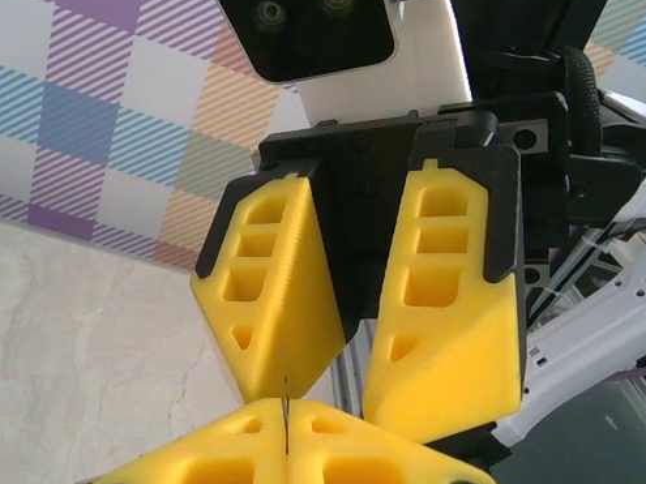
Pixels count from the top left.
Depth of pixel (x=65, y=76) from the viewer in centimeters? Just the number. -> 56.8
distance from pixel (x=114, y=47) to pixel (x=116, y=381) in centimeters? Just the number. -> 36.4
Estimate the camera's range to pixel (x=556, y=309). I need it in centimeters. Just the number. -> 78.0
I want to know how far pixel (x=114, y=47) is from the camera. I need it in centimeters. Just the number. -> 55.6
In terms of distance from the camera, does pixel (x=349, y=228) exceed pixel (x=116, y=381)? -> Nope.
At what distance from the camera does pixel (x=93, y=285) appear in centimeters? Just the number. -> 57.1
